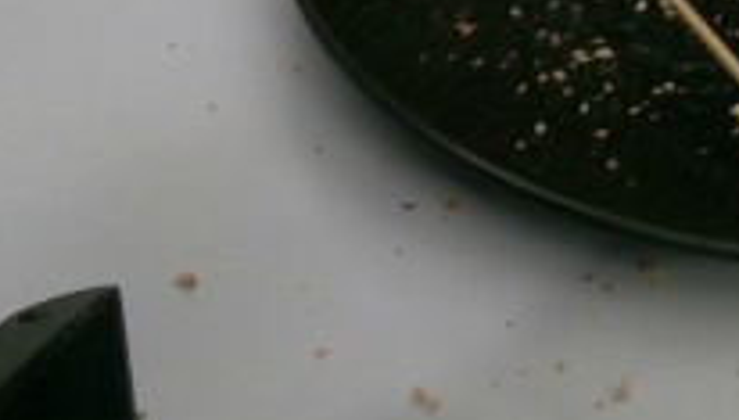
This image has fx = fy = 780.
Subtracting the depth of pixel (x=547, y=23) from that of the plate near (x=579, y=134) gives -2.7 cm.
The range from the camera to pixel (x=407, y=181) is 17.7 cm.
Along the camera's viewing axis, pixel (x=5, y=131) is 18.4 cm out.
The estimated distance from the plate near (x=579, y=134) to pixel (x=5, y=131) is 12.9 cm.
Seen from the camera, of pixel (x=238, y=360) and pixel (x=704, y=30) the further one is pixel (x=704, y=30).
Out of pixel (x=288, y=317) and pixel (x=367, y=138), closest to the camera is pixel (x=288, y=317).
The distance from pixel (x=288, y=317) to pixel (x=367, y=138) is 5.0 cm.
